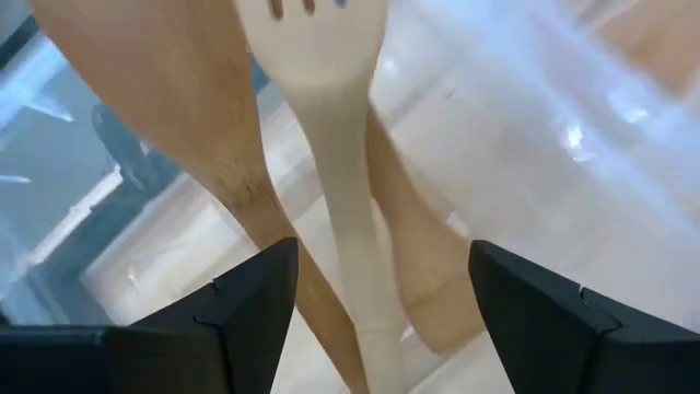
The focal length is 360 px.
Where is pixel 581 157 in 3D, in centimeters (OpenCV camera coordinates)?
(15.6, -2.9, 23.9)

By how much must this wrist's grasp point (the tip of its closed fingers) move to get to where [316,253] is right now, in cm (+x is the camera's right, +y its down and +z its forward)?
(-3.7, 2.1, 15.4)

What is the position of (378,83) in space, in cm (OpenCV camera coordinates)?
(2.0, -8.7, 26.4)

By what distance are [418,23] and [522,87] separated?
8.9 centimetres

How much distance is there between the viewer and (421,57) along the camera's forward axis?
0.854 feet

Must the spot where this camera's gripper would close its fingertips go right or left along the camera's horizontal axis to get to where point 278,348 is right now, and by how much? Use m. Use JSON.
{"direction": "left", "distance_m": 0.029}

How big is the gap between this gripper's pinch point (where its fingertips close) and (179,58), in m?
0.107

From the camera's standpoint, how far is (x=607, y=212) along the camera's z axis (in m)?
0.235

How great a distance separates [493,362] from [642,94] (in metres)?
0.207

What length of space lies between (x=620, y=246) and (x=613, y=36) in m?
0.143

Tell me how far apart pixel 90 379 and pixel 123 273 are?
0.992ft

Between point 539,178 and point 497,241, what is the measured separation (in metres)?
0.052

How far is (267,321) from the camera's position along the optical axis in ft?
0.271

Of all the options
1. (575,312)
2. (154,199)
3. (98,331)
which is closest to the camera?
(98,331)

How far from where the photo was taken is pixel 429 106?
0.844ft

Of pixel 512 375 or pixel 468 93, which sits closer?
pixel 512 375

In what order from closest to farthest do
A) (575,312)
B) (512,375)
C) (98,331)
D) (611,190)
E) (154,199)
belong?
(98,331) < (575,312) < (512,375) < (611,190) < (154,199)

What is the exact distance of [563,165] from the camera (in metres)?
0.241

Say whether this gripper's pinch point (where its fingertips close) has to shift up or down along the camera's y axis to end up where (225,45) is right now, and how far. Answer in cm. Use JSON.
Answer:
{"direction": "up", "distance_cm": 7.7}

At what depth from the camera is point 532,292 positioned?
0.075 metres

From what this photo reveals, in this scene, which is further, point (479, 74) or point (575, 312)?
point (479, 74)

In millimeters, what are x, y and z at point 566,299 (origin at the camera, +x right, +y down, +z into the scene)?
(42, 19, 68)

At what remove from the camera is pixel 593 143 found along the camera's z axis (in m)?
0.238

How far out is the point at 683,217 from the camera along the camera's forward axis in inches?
8.95

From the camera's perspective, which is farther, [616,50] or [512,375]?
[616,50]

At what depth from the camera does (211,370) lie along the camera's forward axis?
0.057m

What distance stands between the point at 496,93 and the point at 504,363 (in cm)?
21.0
